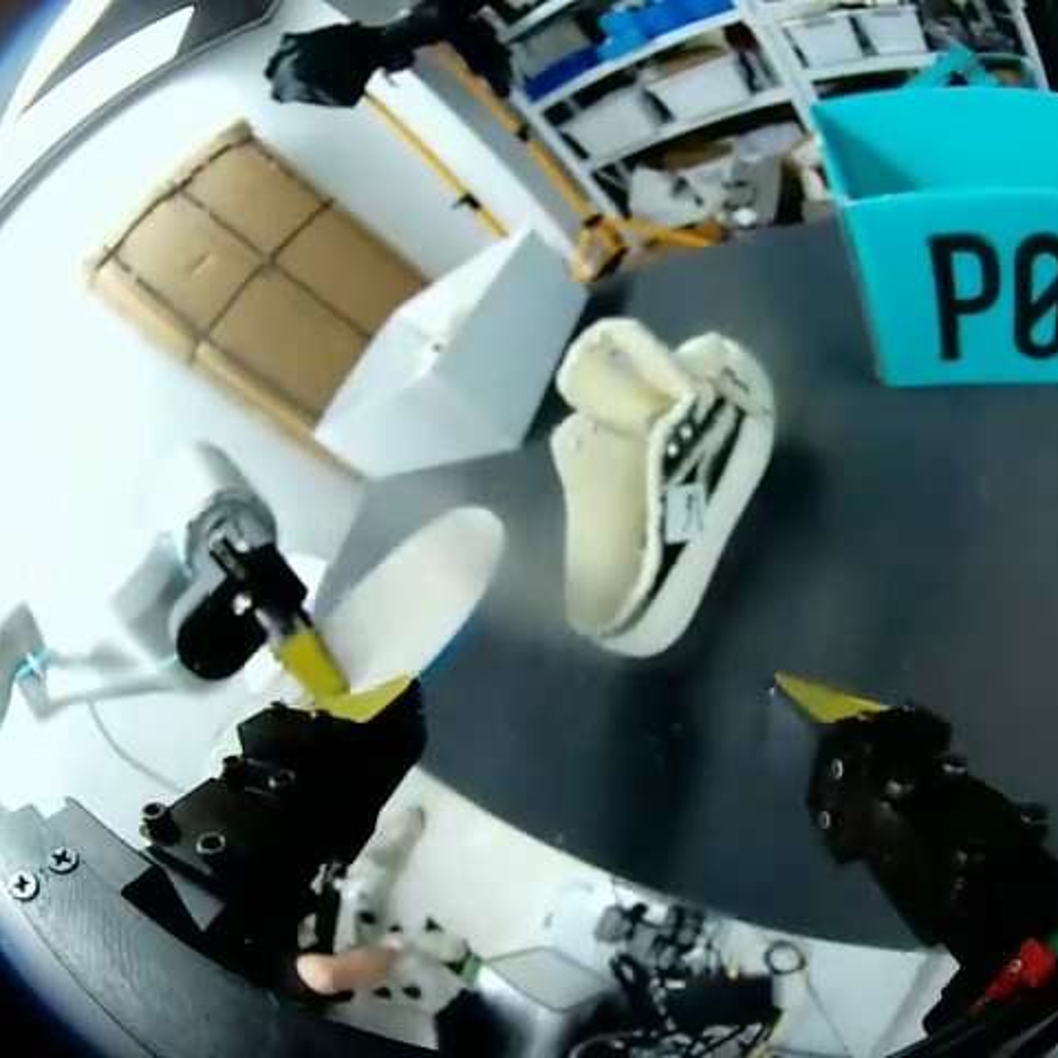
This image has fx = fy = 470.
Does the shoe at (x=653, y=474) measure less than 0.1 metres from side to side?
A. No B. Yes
A. No
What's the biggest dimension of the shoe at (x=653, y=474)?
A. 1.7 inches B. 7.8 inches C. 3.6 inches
B. 7.8 inches
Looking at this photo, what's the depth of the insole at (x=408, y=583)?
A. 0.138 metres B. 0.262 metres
B. 0.262 metres
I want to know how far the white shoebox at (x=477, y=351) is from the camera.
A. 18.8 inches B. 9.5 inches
A. 18.8 inches
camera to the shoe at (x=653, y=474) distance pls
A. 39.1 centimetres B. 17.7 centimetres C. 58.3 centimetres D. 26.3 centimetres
D. 26.3 centimetres
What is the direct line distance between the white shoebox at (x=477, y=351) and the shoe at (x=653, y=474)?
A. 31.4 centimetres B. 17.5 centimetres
A. 31.4 centimetres
